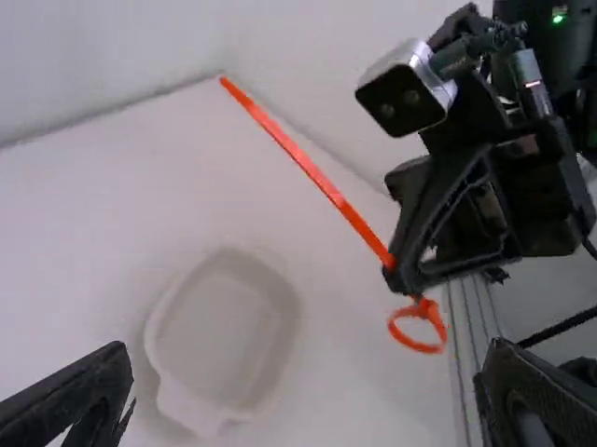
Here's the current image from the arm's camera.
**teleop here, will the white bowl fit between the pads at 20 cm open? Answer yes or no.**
yes

